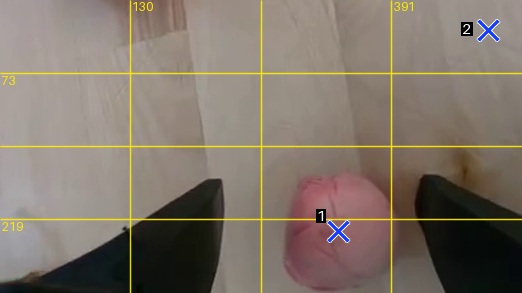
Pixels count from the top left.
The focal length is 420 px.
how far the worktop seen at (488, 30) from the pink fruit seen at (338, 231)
6.2 cm.
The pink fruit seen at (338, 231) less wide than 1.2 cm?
No.
